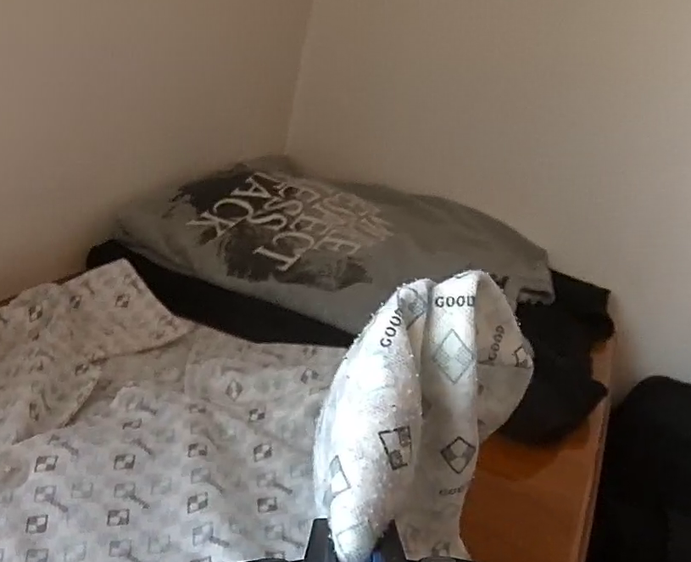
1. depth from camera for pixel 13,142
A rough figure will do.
Roughly 15in.
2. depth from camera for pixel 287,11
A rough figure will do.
Roughly 25in.
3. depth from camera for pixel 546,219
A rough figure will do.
Roughly 25in.
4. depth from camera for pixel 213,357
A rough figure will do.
Roughly 15in.
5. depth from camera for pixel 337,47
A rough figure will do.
Roughly 27in.
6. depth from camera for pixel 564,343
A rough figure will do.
Roughly 19in.
